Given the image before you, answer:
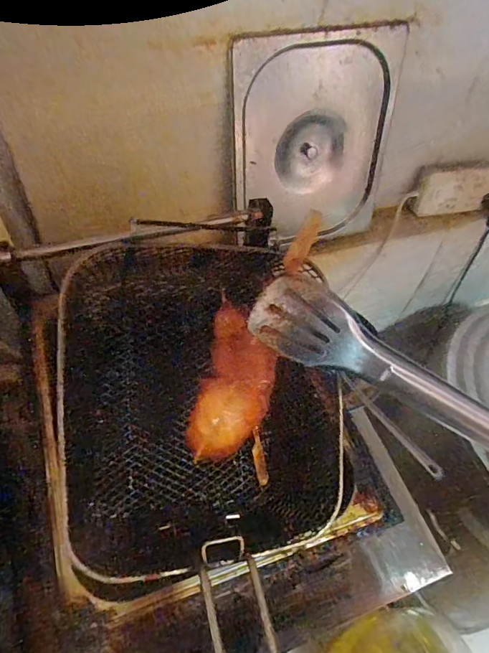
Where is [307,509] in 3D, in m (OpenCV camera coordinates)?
(0.055, 0.160, 0.384)

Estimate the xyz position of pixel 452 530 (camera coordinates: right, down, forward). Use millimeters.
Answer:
(389, 382, 821)

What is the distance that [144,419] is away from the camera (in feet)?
1.229

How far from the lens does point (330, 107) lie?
68.8 cm

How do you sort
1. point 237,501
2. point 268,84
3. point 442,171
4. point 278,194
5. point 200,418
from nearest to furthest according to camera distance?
point 200,418, point 237,501, point 268,84, point 278,194, point 442,171

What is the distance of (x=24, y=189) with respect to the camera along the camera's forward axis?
601 mm

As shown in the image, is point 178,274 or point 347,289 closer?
point 178,274

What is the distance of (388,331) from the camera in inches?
42.50

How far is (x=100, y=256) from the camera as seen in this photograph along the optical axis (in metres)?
0.380

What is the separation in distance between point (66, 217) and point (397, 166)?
0.586 m

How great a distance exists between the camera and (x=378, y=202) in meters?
0.823

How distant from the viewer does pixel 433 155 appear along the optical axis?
85.1 centimetres

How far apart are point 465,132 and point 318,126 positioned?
0.356 metres

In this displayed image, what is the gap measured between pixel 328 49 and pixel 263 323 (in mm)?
565

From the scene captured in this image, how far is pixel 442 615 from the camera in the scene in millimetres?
1018

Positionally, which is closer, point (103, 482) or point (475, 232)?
point (103, 482)

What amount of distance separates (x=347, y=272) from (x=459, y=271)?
1.064ft

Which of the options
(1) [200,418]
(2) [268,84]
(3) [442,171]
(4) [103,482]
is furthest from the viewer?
(3) [442,171]

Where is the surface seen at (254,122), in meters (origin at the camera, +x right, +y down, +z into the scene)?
(0.015, -0.304, 0.654)

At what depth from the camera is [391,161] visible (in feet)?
2.611

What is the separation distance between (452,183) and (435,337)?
0.389 m

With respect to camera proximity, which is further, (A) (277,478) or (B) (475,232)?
(B) (475,232)

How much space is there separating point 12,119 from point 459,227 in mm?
821
